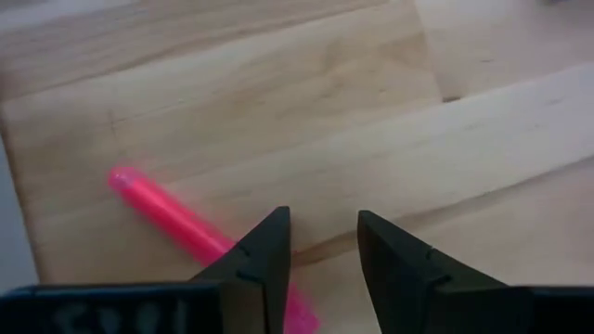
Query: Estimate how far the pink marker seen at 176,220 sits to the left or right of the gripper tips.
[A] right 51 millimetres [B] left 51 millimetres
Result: B
